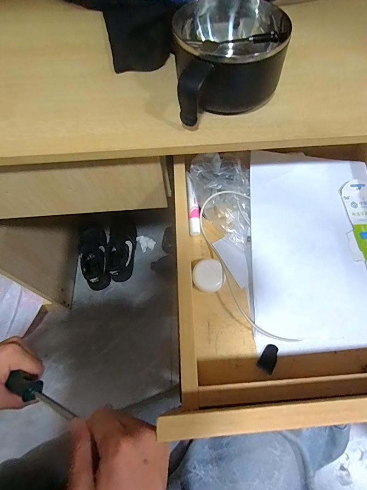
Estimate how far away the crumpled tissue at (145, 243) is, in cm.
109.7
